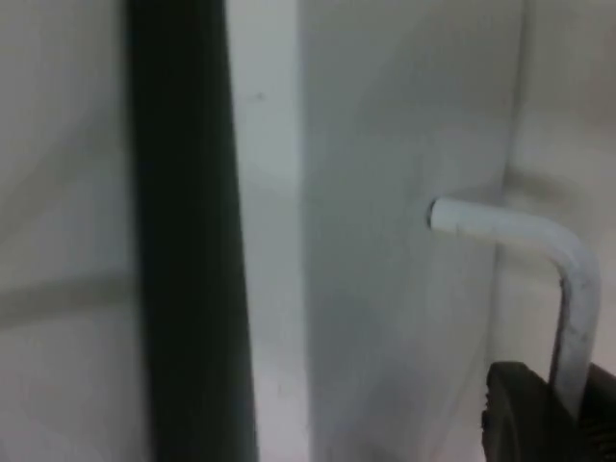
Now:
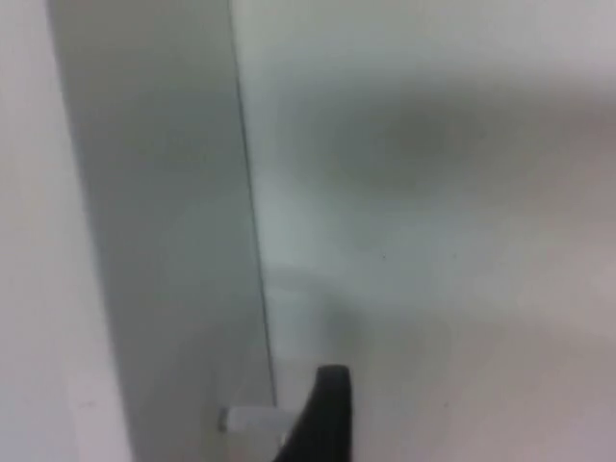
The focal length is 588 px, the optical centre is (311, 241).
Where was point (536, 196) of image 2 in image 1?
out of view
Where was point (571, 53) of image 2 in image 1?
out of view
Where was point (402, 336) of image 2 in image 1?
out of view
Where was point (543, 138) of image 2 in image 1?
out of view
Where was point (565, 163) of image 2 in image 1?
out of view
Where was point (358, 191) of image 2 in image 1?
out of view
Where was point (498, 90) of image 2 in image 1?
out of view
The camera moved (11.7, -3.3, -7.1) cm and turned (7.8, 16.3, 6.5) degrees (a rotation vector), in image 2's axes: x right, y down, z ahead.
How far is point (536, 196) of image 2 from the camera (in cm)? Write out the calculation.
Match in image 1: out of view, so can't triangulate
Depth by eye ≈ 14.1 cm
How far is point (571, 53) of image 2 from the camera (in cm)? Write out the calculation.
Match in image 1: out of view, so can't triangulate
Depth by eye ≈ 13.1 cm
